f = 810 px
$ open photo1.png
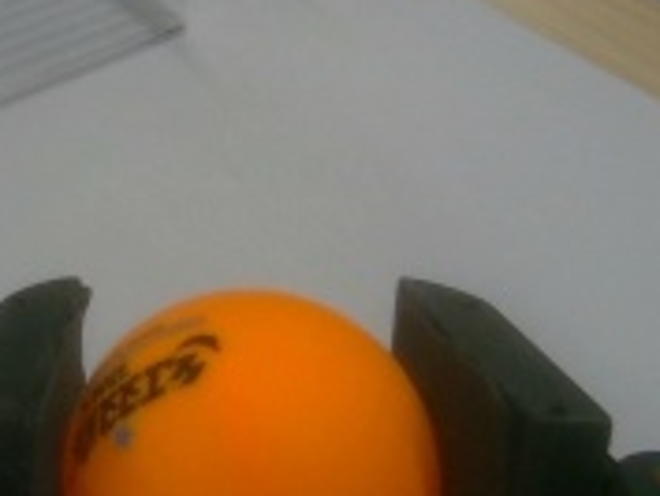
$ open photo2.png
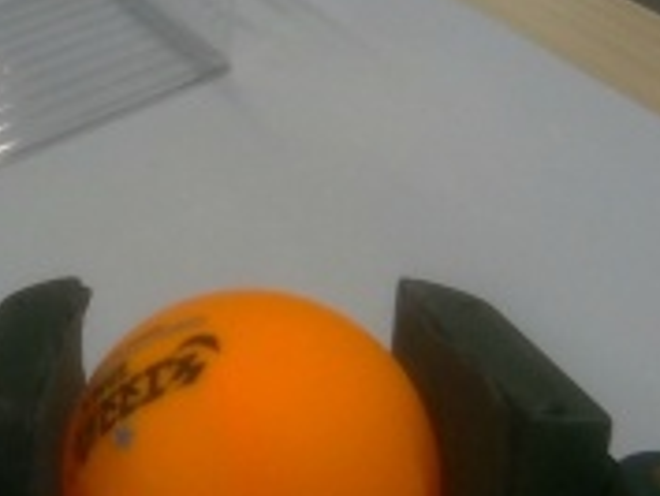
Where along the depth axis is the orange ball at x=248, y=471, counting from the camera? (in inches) 2.7 inches
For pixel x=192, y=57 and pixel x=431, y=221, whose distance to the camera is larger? pixel x=192, y=57
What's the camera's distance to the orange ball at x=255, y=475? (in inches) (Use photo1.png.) 2.7 inches
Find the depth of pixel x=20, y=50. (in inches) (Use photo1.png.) 11.6 inches
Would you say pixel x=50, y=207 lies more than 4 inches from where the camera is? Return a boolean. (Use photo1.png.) true
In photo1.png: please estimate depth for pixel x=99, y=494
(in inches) 2.8 inches
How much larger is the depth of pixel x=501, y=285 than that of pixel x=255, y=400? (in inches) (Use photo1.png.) 7.1 inches
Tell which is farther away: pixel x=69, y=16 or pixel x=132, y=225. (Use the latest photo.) pixel x=69, y=16
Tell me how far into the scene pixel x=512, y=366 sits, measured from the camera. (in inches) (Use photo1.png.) 3.2 inches
